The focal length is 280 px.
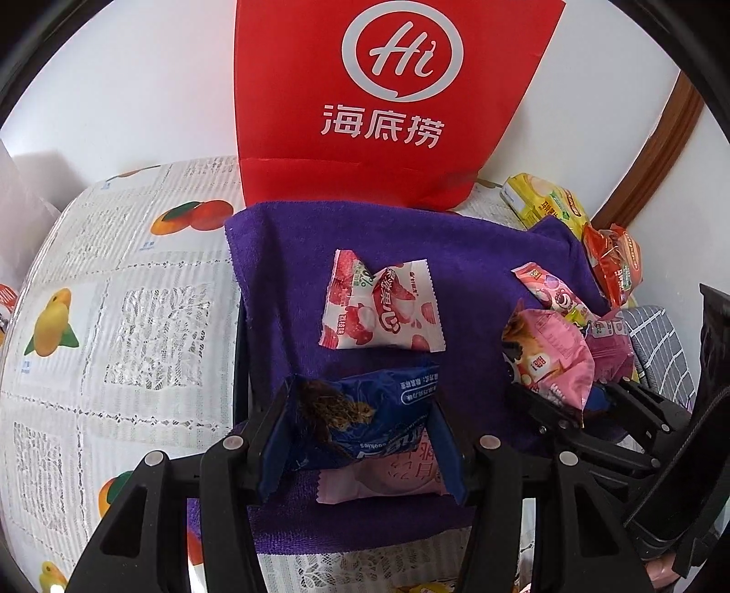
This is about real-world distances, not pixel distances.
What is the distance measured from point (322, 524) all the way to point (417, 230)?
205 millimetres

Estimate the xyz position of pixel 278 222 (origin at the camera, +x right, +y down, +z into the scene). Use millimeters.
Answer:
(-57, -66, 183)

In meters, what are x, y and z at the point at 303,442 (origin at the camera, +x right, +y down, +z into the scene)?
(-0.022, 0.048, 0.099)

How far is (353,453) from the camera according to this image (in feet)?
0.33

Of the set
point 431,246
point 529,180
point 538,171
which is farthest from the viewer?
point 538,171

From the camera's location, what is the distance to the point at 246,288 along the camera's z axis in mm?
142

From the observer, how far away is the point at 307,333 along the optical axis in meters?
0.17

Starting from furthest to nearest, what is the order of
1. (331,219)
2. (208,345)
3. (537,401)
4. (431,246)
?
1. (431,246)
2. (331,219)
3. (208,345)
4. (537,401)

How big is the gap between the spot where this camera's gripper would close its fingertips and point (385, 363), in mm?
42

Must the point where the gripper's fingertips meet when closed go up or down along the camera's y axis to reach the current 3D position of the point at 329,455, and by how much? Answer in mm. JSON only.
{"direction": "down", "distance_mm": 20}

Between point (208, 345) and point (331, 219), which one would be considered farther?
point (331, 219)

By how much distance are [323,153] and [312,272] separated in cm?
9.9

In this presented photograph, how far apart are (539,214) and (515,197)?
1.79 inches

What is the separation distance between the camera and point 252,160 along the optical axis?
0.626 ft

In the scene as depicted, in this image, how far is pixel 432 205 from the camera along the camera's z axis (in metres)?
0.27

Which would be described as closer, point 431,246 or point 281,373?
point 281,373

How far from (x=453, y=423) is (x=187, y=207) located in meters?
0.28

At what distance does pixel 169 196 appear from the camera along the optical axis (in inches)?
8.80

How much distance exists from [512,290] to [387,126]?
17.7cm

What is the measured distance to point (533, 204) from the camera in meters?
0.29

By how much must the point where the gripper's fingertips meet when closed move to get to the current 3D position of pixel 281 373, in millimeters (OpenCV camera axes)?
(-42, -4, 16)

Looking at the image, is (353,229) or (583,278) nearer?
(353,229)

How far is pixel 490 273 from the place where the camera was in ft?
0.77

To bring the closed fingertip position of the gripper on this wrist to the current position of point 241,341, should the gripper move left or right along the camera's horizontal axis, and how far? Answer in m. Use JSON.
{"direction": "left", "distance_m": 0.058}

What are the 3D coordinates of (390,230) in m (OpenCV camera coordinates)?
(0.024, -0.066, 0.206)

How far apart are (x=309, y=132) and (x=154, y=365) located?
0.642ft

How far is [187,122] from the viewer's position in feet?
0.71
